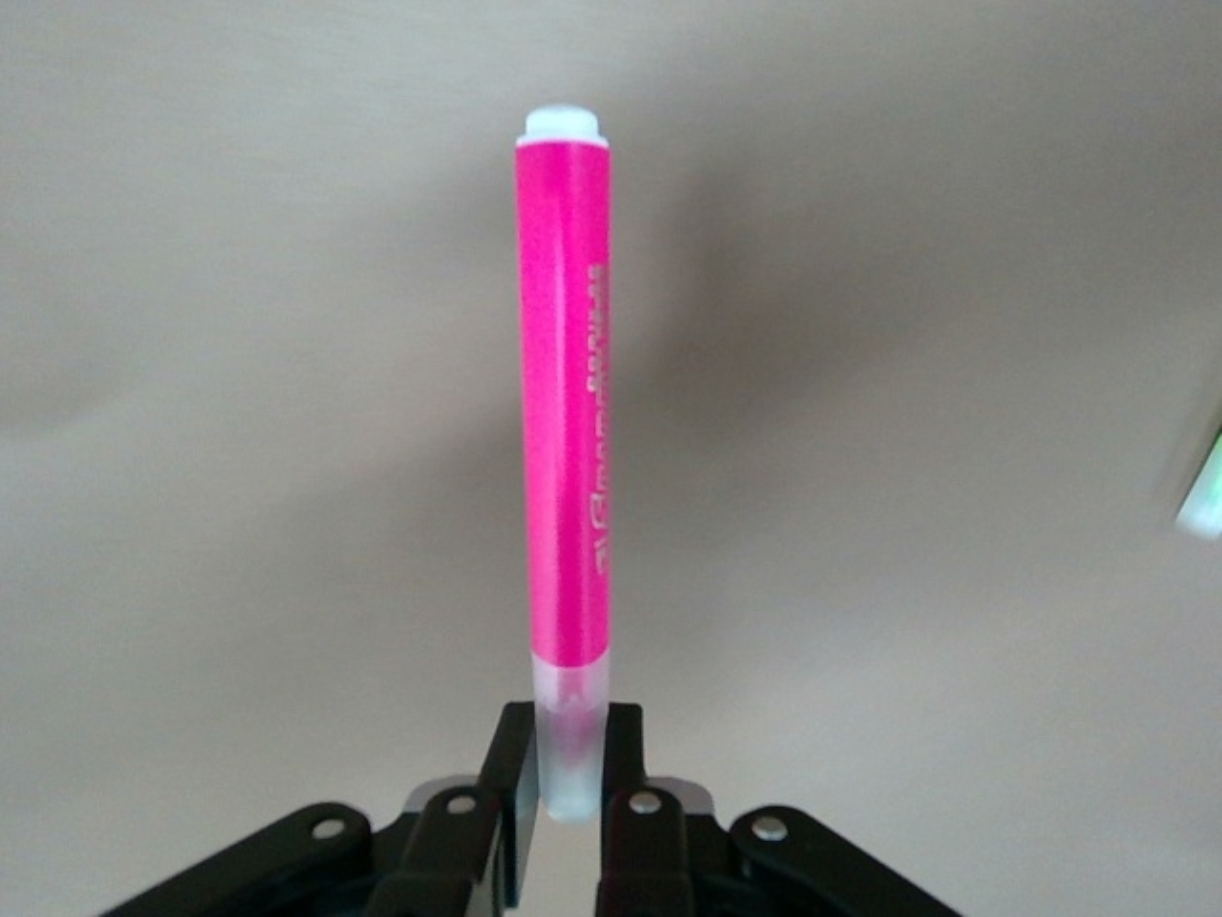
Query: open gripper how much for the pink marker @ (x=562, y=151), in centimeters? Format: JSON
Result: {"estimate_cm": 1.4}
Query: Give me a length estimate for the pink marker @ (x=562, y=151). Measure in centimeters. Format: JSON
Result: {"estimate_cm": 12.6}
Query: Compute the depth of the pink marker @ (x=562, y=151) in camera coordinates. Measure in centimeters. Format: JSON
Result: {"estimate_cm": 11.0}
